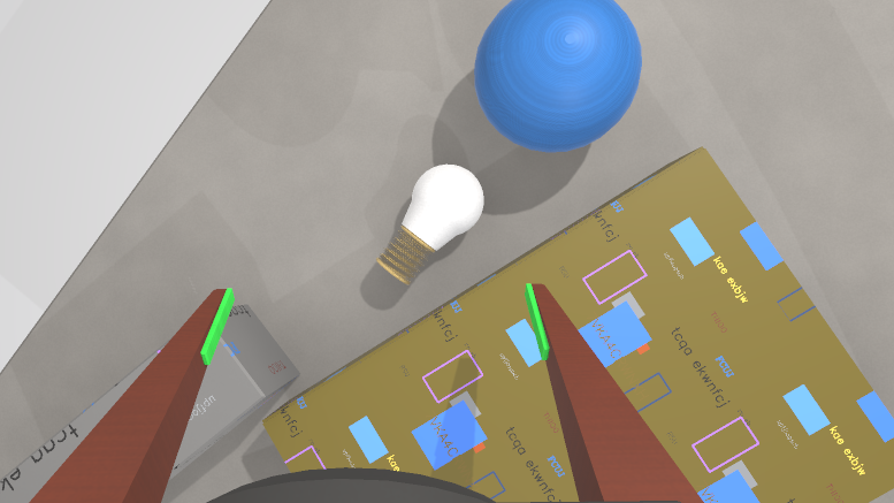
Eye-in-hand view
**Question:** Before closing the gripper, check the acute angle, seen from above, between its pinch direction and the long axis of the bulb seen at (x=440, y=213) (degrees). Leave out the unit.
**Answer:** 51

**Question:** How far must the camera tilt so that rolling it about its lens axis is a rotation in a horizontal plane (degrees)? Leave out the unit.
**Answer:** 2

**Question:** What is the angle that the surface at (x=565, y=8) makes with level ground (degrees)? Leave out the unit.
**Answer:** 23

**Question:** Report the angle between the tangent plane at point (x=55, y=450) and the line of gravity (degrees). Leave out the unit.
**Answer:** 90

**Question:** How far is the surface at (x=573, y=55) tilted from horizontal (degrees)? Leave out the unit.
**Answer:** 9

